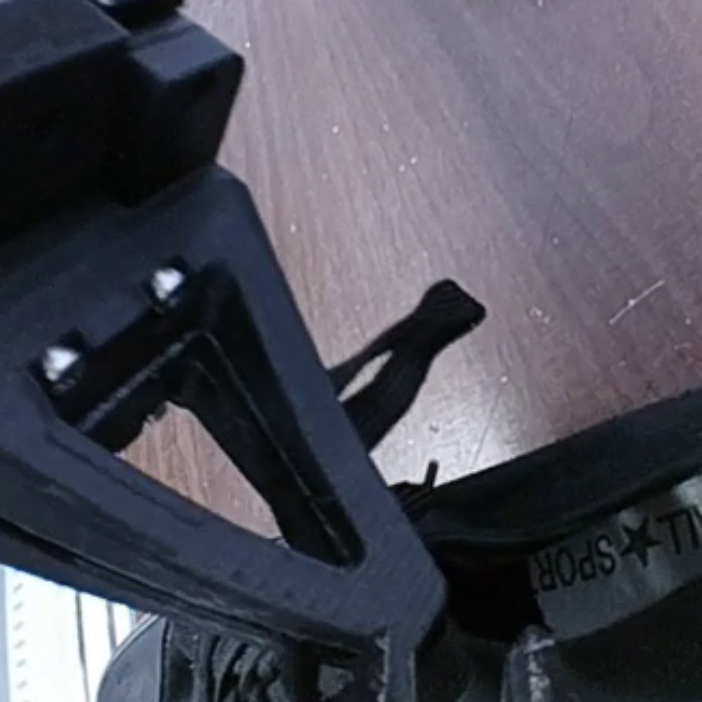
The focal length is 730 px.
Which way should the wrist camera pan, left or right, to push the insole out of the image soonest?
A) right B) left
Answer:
B
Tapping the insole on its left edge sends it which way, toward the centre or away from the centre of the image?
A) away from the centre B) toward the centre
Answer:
A
